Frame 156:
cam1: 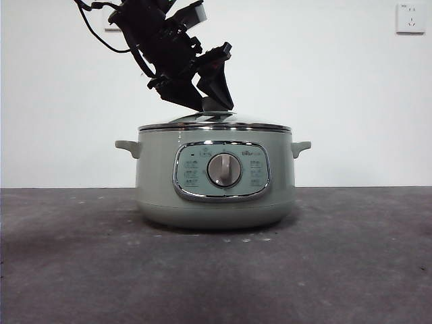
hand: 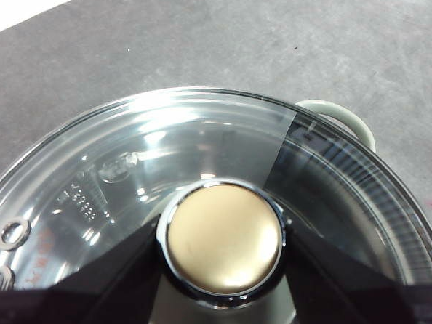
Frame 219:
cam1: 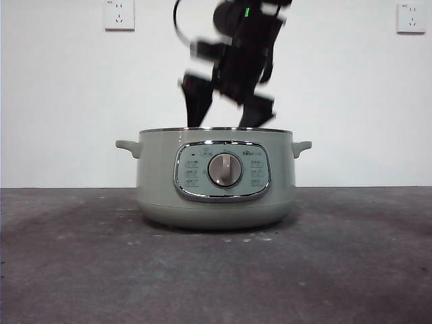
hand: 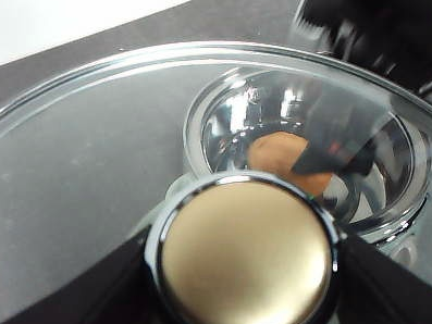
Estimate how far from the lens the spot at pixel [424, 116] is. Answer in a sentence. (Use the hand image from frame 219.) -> By my estimate, the spot at pixel [424, 116] is 20 cm from the camera.
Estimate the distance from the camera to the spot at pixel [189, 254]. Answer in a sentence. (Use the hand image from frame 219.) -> Measured from the camera, the spot at pixel [189, 254] is 10 cm away.
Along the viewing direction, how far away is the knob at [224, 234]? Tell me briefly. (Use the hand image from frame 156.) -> The knob at [224, 234] sits 11 cm from the camera.
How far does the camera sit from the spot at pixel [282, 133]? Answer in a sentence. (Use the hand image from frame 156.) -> Along the camera's viewing axis, the spot at pixel [282, 133] is 22 cm out.
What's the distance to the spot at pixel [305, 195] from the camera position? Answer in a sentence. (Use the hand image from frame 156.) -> The range from the camera to the spot at pixel [305, 195] is 22 cm.
